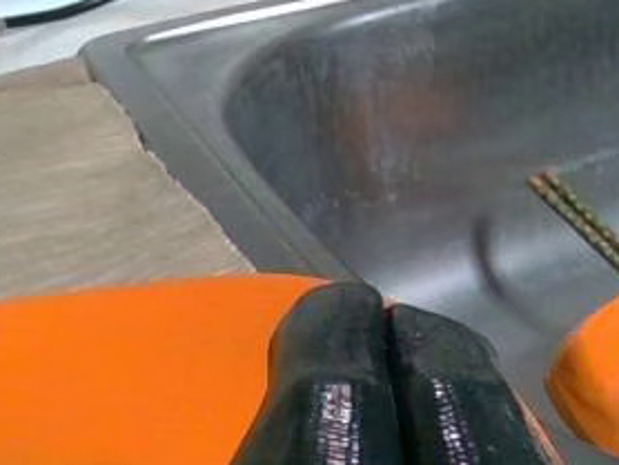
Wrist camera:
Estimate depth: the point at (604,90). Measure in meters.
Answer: It's about 0.517 m away.
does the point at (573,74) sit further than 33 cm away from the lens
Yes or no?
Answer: yes
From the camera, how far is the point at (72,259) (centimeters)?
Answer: The depth is 25.6 cm.
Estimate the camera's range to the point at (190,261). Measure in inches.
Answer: The point at (190,261) sits about 9.7 in away.
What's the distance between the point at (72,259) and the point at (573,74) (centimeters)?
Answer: It comes to 34.1 cm.
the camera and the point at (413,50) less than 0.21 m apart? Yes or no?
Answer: no
